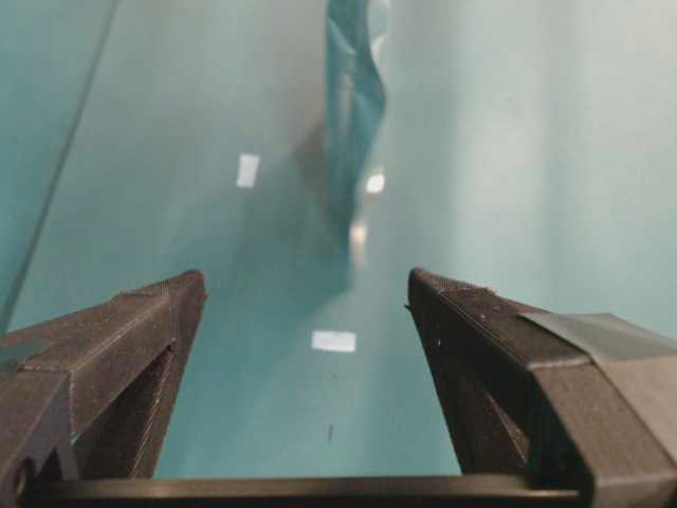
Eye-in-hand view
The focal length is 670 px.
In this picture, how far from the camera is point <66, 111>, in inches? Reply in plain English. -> The distance from the camera to point <66, 111> is 11.6 inches.
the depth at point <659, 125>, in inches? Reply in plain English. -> From where the picture was taken, point <659, 125> is about 12.3 inches away.
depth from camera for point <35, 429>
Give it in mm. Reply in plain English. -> Measured from the camera, point <35, 429> is 73 millimetres away.
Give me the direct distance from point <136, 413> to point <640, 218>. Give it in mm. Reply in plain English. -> The Euclidean distance from point <136, 413> to point <640, 218> measures 240 millimetres.
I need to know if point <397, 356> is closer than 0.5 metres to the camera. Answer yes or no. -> yes
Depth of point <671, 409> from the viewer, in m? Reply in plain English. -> Seen from the camera, point <671, 409> lies at a depth of 0.075 metres.
